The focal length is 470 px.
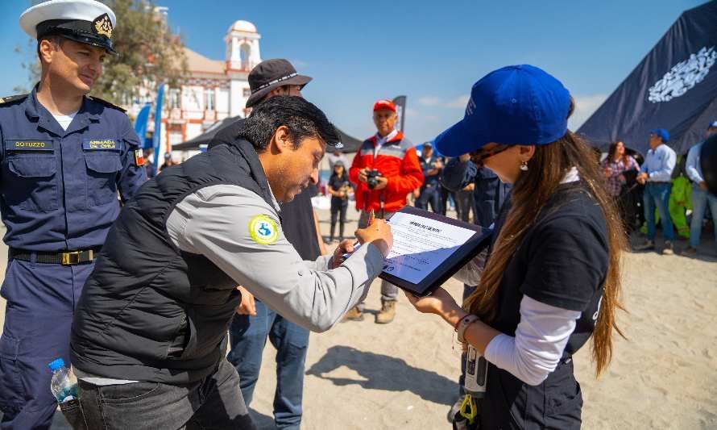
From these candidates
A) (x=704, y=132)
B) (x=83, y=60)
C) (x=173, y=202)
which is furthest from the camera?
(x=704, y=132)

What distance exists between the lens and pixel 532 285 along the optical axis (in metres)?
1.33

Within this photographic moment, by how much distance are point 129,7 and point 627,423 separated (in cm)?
3178

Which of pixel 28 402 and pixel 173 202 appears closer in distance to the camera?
pixel 173 202

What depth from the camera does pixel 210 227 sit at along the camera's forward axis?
58.0 inches

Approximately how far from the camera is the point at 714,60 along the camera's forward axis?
34.3 ft

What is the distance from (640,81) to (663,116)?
199 centimetres

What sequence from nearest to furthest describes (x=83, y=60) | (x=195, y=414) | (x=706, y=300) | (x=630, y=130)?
(x=195, y=414) → (x=83, y=60) → (x=706, y=300) → (x=630, y=130)

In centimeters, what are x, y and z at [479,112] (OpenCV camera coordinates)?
(38, -32, 147)

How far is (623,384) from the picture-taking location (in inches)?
159

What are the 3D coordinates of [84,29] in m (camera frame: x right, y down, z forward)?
(-1.49, -1.00, 2.54)

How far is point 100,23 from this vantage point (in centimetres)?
262

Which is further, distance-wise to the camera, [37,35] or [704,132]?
[704,132]

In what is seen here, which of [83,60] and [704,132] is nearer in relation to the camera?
[83,60]

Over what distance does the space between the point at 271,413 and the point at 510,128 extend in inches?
120

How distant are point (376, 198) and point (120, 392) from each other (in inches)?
156

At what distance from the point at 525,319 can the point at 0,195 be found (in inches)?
107

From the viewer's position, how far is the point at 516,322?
1.52 meters

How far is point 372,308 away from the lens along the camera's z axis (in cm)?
608

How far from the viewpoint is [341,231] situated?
11039mm

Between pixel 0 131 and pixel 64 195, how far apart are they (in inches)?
17.4

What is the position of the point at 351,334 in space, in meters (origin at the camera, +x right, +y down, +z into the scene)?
(-0.08, 1.31, 5.16)

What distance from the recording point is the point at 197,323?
1682 millimetres
